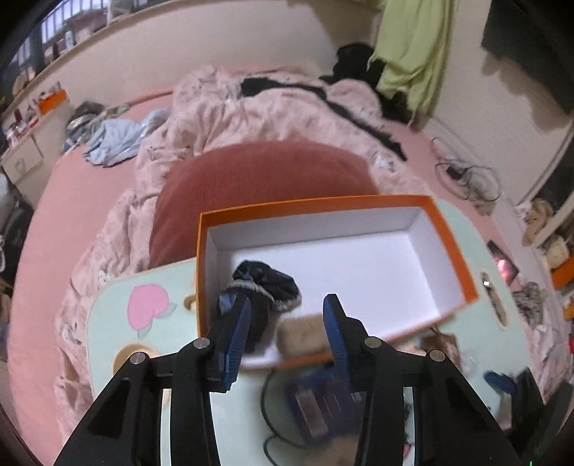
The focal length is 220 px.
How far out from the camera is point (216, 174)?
25.2cm

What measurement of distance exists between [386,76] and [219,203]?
3.042ft

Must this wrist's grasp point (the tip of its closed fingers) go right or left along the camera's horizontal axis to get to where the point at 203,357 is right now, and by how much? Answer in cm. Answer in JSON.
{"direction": "left", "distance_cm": 2.8}

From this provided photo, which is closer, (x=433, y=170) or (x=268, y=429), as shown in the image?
(x=268, y=429)

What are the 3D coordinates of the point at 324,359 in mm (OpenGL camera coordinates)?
(24, -73, -125)

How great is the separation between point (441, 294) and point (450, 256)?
43 mm

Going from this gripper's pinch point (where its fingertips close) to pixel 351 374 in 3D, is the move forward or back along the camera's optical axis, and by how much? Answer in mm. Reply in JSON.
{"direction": "back", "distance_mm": 65}

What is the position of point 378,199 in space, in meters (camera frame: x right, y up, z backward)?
(0.089, 0.043, -0.199)

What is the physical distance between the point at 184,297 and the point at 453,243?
276mm

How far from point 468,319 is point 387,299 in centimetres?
12.6

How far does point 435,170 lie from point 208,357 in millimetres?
854

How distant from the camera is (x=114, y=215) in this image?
0.371 m

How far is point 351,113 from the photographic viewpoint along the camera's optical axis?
0.623m

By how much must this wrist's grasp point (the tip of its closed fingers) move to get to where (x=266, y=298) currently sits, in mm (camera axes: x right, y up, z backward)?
(-16, -9, -44)

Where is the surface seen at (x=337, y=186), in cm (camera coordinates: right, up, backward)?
(6.2, 6.9, -25.7)

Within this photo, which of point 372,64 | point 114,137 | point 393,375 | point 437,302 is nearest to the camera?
point 393,375

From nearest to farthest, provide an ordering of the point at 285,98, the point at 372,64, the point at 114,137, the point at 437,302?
the point at 437,302 < the point at 285,98 < the point at 114,137 < the point at 372,64

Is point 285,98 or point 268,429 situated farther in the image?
point 285,98

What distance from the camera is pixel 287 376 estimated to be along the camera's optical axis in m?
0.169

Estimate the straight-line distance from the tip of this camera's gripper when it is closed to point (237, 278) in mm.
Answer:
72

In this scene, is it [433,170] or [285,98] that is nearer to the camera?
[285,98]

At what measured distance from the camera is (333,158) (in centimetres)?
28.6

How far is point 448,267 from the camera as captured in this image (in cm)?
18.1

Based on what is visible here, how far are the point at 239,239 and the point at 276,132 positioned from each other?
348 mm

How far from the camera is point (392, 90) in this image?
2.272 ft

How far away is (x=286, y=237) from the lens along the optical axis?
8.81 inches

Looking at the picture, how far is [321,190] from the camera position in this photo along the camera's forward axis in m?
0.250
